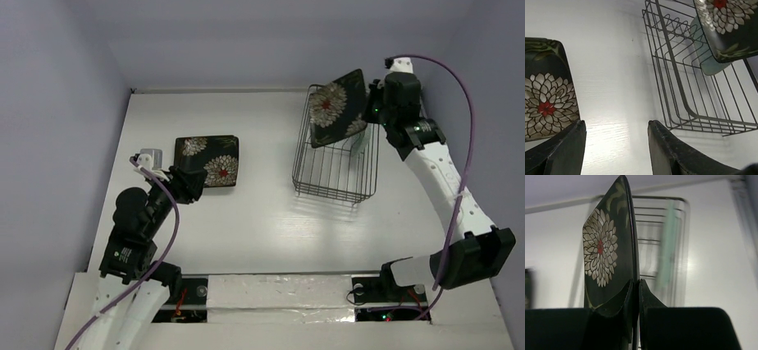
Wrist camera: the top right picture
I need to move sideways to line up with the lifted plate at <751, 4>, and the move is 24.0 centimetres to the right.
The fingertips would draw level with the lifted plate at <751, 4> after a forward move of 32.6 centimetres.
